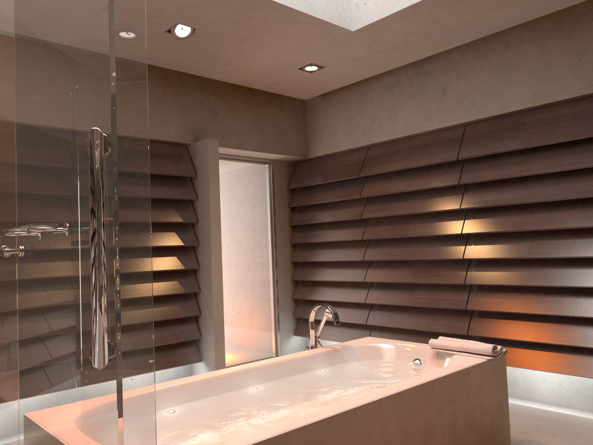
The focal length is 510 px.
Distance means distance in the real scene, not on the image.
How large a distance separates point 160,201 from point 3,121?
10.8 ft

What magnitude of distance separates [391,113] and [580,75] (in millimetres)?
1525

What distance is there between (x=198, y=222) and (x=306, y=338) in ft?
6.26

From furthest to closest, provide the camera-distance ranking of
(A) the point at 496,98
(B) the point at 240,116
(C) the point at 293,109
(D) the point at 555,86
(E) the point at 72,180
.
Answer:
(C) the point at 293,109 > (B) the point at 240,116 > (A) the point at 496,98 > (D) the point at 555,86 > (E) the point at 72,180

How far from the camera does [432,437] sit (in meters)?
2.15

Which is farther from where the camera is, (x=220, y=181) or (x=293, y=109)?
(x=293, y=109)

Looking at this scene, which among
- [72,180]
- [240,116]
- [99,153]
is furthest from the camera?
[240,116]

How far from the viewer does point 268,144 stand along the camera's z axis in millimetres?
4906

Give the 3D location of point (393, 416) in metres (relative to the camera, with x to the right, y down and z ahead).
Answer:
(0.37, 0.75, 1.98)

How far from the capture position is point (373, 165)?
15.0 feet

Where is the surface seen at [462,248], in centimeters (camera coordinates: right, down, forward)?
(127, 20, 392)

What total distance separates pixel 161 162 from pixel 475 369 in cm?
281

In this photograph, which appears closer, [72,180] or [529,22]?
[72,180]

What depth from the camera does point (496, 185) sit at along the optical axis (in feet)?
12.4

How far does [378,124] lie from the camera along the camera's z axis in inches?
180

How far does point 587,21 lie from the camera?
131 inches

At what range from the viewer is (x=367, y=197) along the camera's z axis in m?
4.70

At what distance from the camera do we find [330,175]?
4.95 metres

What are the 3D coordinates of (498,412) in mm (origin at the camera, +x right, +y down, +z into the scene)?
(999, 936, 2535)

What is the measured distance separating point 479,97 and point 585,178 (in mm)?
985

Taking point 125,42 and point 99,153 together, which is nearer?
point 99,153

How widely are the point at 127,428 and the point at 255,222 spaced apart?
419 cm

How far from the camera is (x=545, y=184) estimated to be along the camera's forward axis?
3491 millimetres
